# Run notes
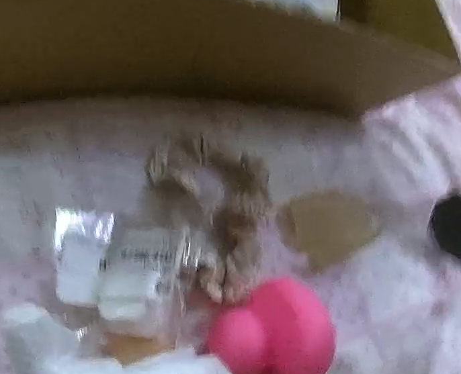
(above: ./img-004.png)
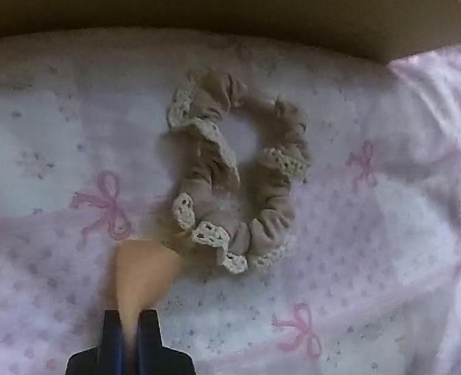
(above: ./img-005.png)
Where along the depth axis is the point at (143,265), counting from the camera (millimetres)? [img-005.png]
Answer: 117mm
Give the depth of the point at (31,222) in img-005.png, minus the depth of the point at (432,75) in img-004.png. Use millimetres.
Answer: -107mm
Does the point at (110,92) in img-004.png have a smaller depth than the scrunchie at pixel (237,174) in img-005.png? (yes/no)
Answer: No
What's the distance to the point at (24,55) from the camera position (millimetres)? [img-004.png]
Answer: 137mm
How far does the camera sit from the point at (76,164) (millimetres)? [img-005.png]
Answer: 117mm
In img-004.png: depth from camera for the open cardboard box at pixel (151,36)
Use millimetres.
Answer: 147mm
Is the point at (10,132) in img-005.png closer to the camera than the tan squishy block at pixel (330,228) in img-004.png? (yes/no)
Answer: Yes
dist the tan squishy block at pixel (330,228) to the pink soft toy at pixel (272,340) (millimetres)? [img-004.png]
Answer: 84mm
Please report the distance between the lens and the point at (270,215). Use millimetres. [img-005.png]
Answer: 140mm
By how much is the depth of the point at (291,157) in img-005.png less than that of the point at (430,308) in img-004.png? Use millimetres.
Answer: 80mm
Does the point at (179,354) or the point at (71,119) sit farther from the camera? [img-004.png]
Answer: The point at (71,119)
